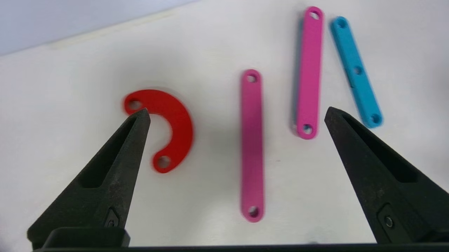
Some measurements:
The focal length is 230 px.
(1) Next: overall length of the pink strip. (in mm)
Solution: 128 millimeters
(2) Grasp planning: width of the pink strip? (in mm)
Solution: 19 millimeters
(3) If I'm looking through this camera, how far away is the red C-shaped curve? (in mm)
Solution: 183 millimeters
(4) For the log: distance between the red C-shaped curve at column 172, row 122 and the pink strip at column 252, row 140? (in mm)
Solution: 67 millimeters
